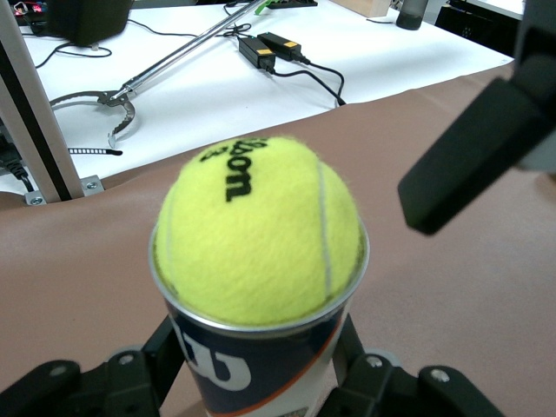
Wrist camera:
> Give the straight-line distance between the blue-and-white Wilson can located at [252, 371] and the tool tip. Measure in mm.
63
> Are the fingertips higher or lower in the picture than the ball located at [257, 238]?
lower
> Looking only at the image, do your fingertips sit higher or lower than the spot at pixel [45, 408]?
higher
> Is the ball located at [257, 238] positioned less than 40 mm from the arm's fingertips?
nope
